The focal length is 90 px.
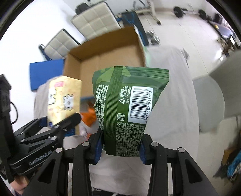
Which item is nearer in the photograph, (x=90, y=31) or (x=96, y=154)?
(x=96, y=154)

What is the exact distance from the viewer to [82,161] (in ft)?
0.184

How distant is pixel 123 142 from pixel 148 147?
0.026m

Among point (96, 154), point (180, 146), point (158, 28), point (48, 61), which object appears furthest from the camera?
point (158, 28)

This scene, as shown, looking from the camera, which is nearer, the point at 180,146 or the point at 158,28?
the point at 180,146

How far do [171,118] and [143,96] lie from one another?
0.296 meters

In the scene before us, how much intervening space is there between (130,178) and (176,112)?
34.5cm

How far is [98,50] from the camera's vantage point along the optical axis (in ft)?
1.287

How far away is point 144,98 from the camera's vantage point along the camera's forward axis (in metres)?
0.070

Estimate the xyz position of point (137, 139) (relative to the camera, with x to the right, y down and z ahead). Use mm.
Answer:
(17, 35, 84)

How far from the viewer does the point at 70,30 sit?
2.079ft

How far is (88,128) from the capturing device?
0.408 meters

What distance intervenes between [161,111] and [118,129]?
0.929 ft

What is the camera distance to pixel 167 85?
321 mm

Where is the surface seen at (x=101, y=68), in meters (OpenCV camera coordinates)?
(-0.091, -0.165, 0.423)

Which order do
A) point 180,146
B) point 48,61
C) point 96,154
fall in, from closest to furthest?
point 96,154, point 180,146, point 48,61

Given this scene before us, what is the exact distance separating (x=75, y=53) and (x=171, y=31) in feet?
5.046

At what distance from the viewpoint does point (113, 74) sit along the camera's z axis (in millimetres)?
82

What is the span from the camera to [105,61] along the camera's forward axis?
42.1cm

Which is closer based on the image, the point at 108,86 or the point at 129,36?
the point at 108,86

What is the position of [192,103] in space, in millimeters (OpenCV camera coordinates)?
(283, 5, 281)

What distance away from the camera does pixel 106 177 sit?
34.9 centimetres

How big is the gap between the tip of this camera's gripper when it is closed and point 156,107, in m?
0.240

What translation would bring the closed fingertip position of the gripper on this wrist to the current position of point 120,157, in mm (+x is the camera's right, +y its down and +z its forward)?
(1, 197, 214)

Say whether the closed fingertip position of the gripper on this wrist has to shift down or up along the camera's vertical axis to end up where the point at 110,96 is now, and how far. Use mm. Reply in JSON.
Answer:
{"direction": "up", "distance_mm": 41}

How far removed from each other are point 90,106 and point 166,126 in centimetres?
32.3

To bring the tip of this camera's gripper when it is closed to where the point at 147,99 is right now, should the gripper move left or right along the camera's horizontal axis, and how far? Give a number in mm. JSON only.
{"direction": "right", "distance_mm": 20}
